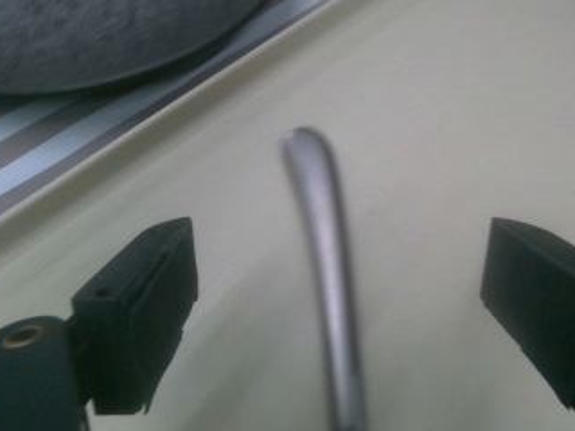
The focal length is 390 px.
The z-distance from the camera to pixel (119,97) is 16.6 centimetres.
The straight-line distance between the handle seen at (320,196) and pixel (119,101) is 9.4 centimetres.
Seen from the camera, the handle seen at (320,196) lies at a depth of 14.8 centimetres.
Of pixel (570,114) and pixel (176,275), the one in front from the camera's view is pixel (176,275).
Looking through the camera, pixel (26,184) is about 15.0 centimetres away.
